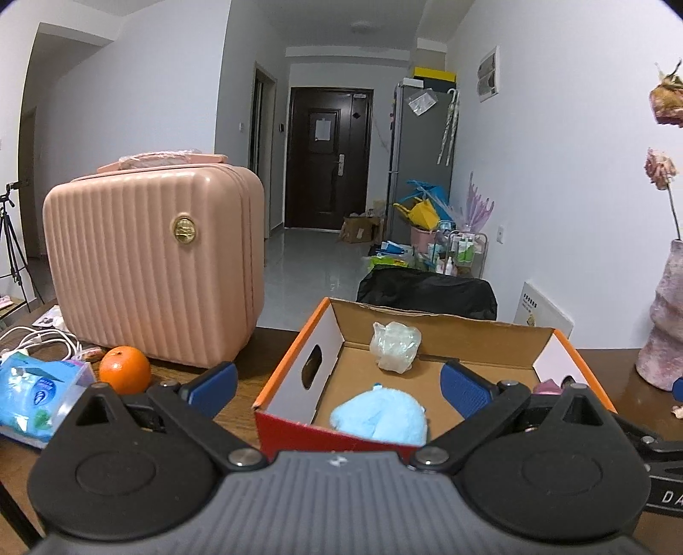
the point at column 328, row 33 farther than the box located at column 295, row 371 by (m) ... 2.74
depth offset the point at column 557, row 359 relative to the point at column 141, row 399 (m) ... 0.26
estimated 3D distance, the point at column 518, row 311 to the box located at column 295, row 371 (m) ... 1.32
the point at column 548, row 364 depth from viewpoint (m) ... 0.35
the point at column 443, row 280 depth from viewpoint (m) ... 1.09
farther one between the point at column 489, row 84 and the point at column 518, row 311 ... point at column 489, row 84
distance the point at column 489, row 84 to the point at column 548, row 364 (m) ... 1.98
